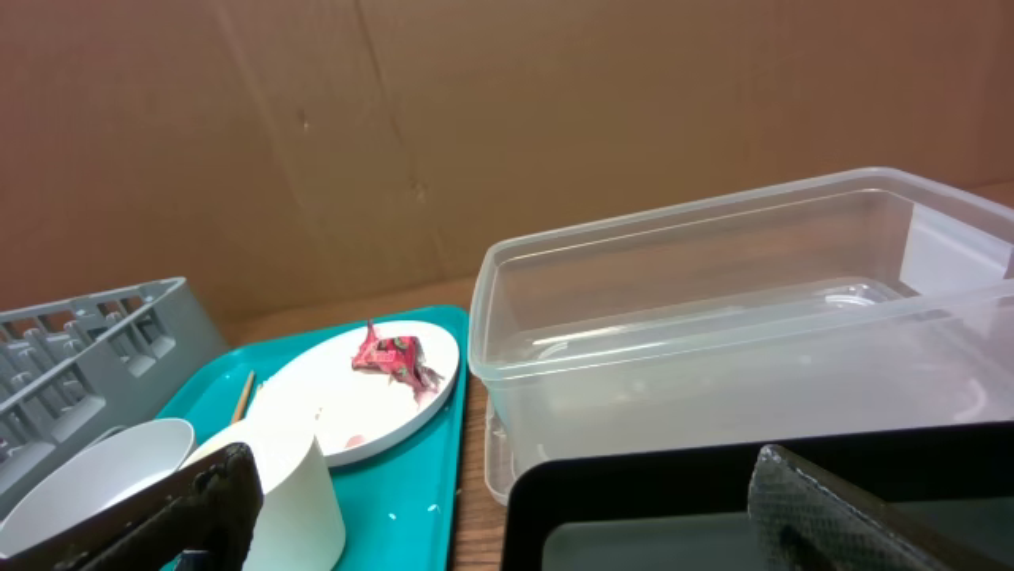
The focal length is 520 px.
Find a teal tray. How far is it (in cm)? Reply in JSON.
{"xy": [396, 489], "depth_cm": 34.8}
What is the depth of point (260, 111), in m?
0.575
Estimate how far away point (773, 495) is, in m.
0.087
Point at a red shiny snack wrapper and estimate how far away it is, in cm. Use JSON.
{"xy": [388, 356], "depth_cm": 42.6}
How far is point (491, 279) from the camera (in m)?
0.386
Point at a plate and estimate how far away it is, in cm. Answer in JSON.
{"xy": [365, 406], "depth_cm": 43.7}
